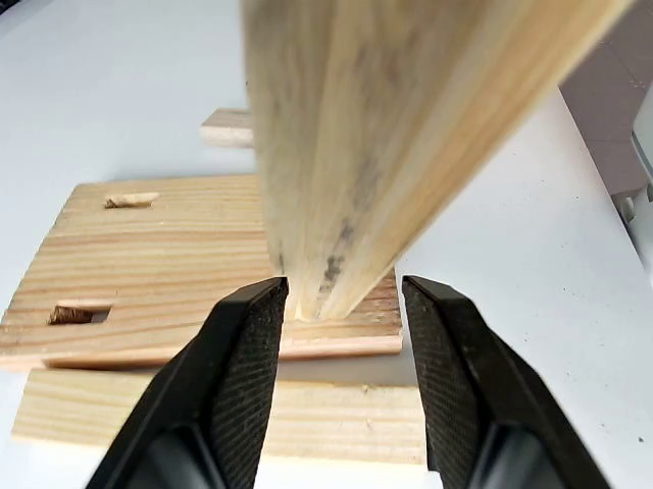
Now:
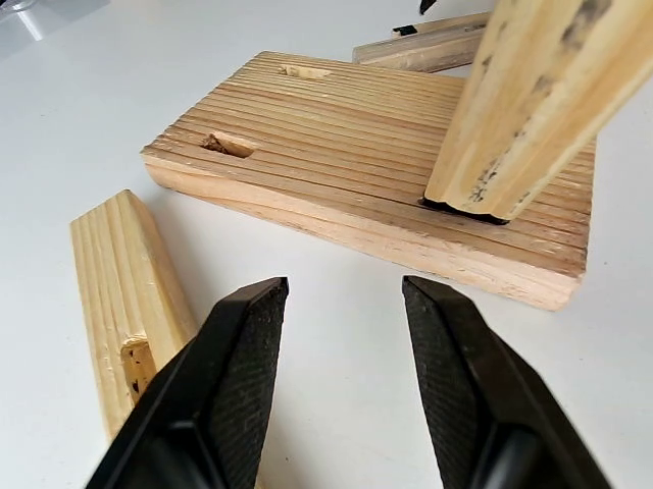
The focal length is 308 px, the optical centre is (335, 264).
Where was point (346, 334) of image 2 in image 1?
hidden
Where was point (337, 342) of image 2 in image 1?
hidden
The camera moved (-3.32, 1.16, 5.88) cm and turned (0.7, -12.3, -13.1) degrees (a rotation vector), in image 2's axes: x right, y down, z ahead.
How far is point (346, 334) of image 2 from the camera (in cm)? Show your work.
Match in image 1: hidden, so can't triangulate
Estimated depth ~ 14.0 cm
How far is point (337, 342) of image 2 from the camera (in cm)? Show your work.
Match in image 1: hidden, so can't triangulate
Estimated depth ~ 13.9 cm
